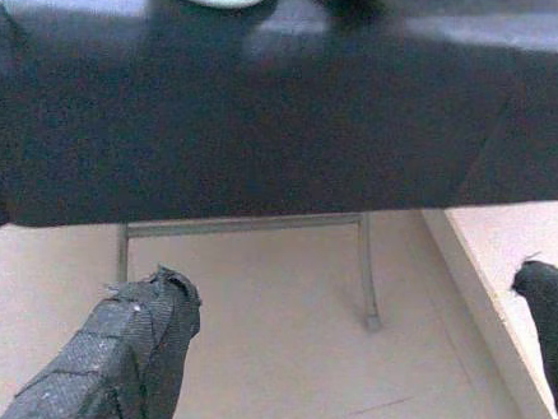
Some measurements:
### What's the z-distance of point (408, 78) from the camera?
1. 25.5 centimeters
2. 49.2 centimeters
1

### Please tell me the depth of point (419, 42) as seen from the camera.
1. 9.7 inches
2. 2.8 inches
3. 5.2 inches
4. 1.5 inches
1

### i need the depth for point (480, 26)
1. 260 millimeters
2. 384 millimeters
1

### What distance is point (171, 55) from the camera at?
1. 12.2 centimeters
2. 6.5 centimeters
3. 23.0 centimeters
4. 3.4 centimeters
3

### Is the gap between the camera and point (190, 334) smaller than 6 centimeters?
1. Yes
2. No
2

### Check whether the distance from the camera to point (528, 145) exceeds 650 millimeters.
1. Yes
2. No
2

